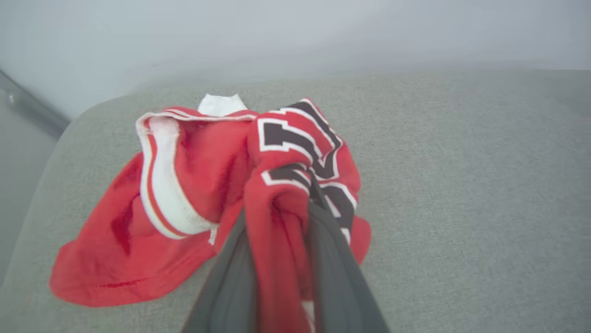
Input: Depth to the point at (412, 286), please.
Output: around 18.8cm
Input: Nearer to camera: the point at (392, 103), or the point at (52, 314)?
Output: the point at (52, 314)
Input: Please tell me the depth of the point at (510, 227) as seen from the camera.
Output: around 21.7cm
